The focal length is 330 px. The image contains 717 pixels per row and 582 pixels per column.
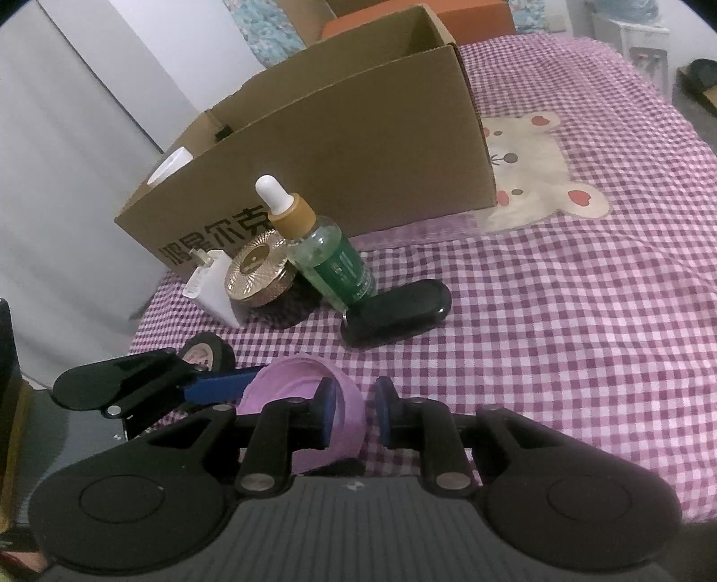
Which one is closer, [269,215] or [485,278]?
[269,215]

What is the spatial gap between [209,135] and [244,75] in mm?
1042

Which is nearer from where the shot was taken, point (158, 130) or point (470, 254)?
point (470, 254)

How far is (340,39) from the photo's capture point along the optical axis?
0.905 feet

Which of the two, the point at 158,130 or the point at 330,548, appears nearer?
the point at 330,548

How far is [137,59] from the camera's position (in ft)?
2.239

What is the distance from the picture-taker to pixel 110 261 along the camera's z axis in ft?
3.190

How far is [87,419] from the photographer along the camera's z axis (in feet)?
0.367

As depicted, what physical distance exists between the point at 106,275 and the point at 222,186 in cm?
110.9

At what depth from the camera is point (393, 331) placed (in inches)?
6.97

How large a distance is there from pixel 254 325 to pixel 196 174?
120 mm

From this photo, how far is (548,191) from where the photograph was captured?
0.188m

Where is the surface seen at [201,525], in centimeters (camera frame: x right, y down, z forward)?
(-2.4, 3.4, 4.0)

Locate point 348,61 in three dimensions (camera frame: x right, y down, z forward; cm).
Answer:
(-0.9, -27.1, 29.8)

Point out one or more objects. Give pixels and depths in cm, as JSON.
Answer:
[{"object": "checked cloth", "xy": [560, 314], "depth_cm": 14.6}]

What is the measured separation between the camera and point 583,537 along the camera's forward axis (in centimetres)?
3.4

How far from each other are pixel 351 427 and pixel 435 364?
57 mm

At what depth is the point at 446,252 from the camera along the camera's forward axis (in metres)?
0.200
